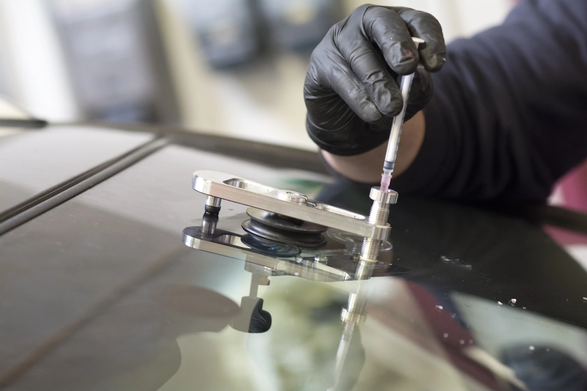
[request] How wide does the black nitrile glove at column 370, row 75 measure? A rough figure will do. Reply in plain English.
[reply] I'd estimate 0.08 m.
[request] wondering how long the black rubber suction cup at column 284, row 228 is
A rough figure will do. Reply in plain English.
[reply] 0.05 m end to end.
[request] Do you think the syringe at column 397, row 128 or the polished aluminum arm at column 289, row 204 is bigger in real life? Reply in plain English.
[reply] The polished aluminum arm is the bigger object.
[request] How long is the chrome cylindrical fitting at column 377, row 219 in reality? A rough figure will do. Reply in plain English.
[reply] I'd say 0.05 m.
